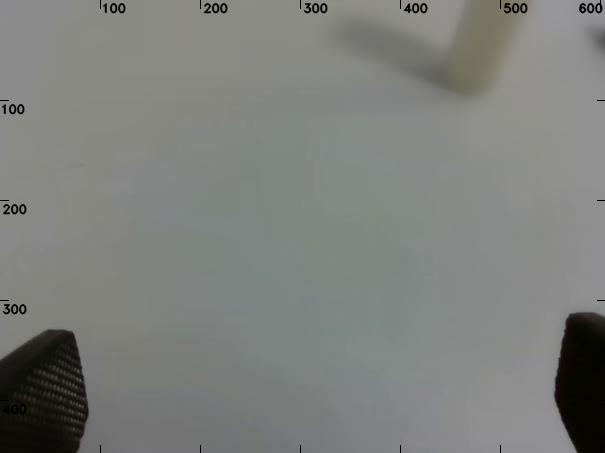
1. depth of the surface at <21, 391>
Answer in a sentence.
That's 0.094 m.
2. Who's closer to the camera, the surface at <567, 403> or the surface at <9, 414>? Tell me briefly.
The surface at <9, 414>, I think.
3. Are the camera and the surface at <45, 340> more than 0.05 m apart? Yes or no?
yes
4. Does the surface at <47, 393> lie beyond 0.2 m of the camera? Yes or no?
no
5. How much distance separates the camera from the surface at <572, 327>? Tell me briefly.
Approximately 0.115 m.
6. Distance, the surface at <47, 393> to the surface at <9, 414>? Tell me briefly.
Somewhere around 0.012 m.
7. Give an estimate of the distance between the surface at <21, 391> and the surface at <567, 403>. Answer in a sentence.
I get 0.101 m.
